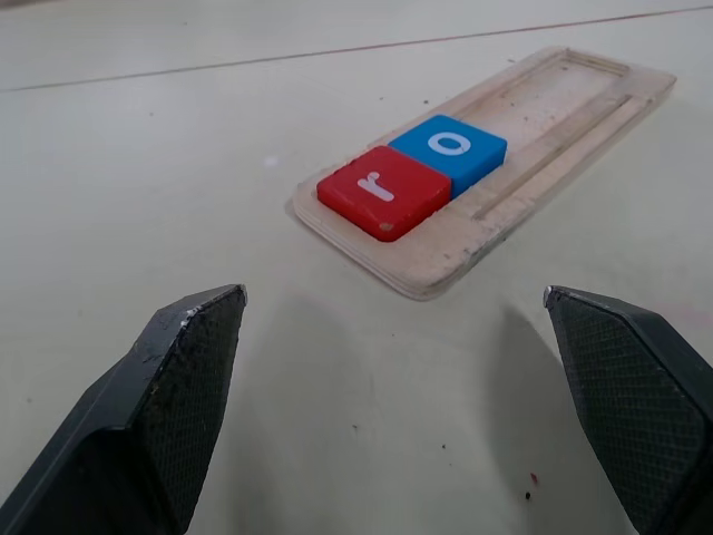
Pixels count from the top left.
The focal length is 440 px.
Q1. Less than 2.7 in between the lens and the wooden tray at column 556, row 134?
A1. no

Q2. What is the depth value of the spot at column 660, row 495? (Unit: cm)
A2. 6.4

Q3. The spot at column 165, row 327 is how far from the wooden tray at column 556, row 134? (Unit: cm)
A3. 15.7

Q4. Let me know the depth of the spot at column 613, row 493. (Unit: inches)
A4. 3.4

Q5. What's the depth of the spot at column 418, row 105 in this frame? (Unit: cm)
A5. 18.9

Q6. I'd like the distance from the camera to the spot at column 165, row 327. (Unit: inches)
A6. 2.9

